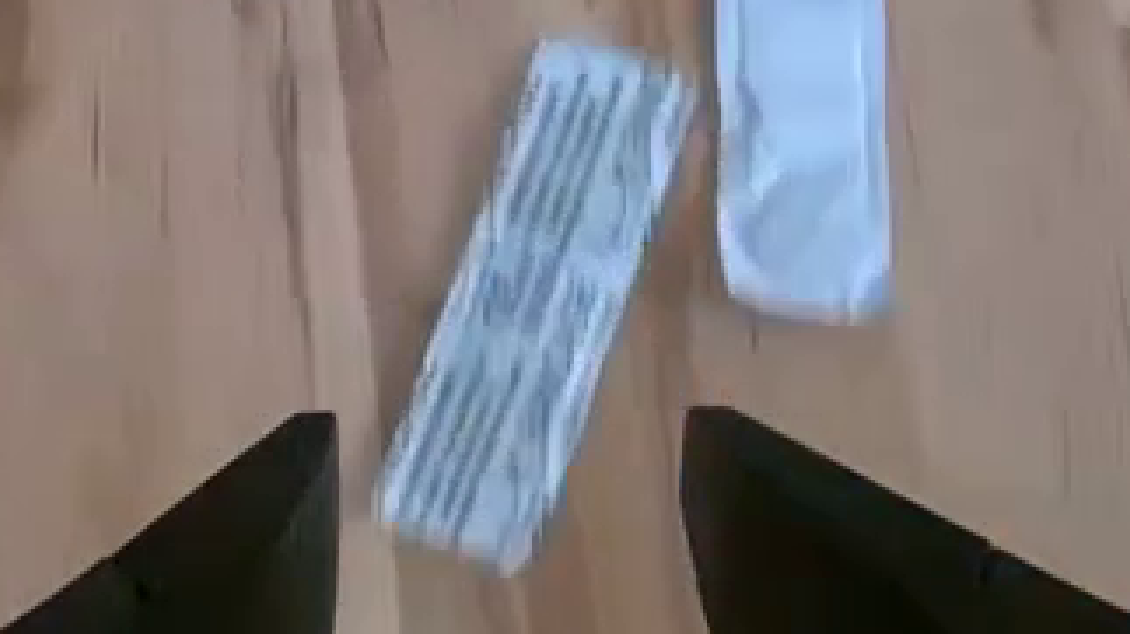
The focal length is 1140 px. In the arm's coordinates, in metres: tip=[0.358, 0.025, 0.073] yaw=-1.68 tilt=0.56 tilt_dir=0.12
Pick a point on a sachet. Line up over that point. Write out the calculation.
Sachet: at (537, 299)
Where the gripper would land: (553, 457)
Offset right in the picture ≈ -0.003 m
Offset up in the picture ≈ 0.026 m
Picture right, in the arm's axes = (cos(yaw), sin(yaw)) = (cos(-1.68), sin(-1.68)) = (-0.109, -0.994)
Picture up, in the arm's axes = (-sin(yaw), cos(yaw)) = (0.994, -0.109)
Move = offset right · picture right + offset up · picture up = -0.003 · (-0.109, -0.994) + 0.026 · (0.994, -0.109) = (0.026, 0.000) m
New position = tip + move = (0.358, 0.025) + (0.026, 0.000) = (0.384, 0.025) m
Distance to move = √(0.026² + 0.000²) = 0.026 m
Lined up to begin with (within 0.02 m)? 0.026 ≥ 0.02, so no
